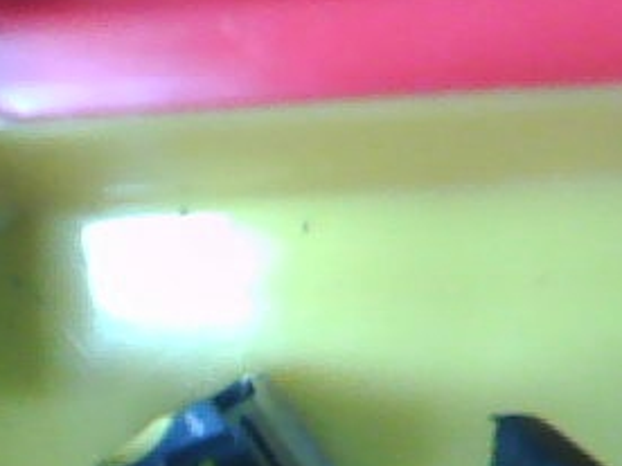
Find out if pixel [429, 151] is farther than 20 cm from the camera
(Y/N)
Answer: N
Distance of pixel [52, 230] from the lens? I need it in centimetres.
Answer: 18.1 cm.
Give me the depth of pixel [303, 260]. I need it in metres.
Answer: I'd estimate 0.182 m.
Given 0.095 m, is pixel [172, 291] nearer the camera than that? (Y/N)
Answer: N
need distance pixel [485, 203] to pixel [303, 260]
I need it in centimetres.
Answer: I'd say 3.0 cm.
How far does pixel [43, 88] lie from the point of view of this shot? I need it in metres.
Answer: Estimated at 0.150 m.
